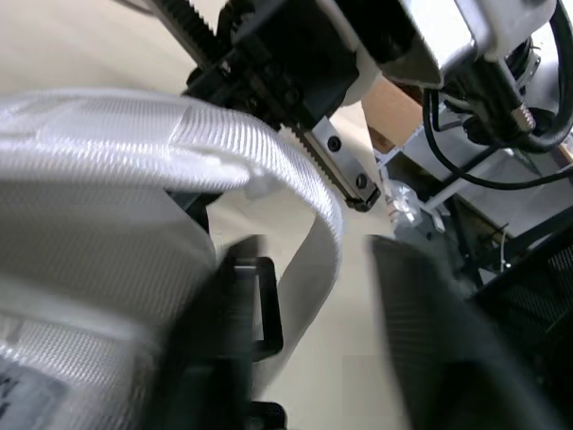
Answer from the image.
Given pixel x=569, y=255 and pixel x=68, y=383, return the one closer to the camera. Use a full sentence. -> Of pixel x=569, y=255 and pixel x=68, y=383, the shallower in depth is pixel x=68, y=383.
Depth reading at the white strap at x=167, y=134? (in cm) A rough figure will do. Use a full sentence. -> The white strap at x=167, y=134 appears at a camera distance of 7 cm.
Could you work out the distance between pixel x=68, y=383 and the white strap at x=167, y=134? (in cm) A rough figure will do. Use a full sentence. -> The distance of pixel x=68, y=383 from the white strap at x=167, y=134 is about 6 cm.
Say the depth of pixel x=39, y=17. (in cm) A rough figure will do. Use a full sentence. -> The photo places pixel x=39, y=17 at a depth of 20 cm.
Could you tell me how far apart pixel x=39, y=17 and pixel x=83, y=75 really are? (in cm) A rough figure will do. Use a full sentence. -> The Euclidean distance from pixel x=39, y=17 to pixel x=83, y=75 measures 4 cm.
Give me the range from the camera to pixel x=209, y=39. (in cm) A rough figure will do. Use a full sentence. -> Along the camera's viewing axis, pixel x=209, y=39 is 13 cm out.
